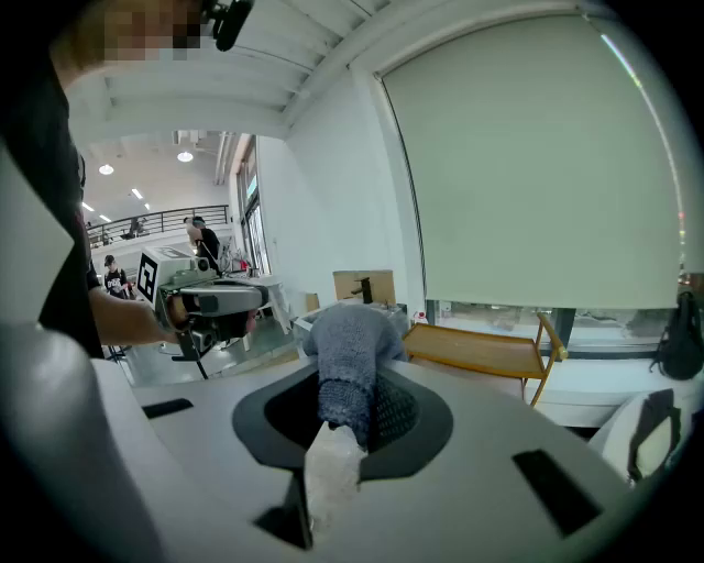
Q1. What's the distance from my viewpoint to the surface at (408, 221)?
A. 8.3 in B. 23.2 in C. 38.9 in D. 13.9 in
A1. C. 38.9 in

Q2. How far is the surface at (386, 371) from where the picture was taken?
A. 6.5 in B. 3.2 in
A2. B. 3.2 in

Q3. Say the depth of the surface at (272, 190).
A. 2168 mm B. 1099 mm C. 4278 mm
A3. A. 2168 mm

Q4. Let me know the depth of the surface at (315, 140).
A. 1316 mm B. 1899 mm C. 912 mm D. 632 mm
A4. A. 1316 mm

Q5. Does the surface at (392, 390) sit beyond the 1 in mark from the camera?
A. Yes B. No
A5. A. Yes

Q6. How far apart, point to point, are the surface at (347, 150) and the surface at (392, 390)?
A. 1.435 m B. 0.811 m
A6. A. 1.435 m

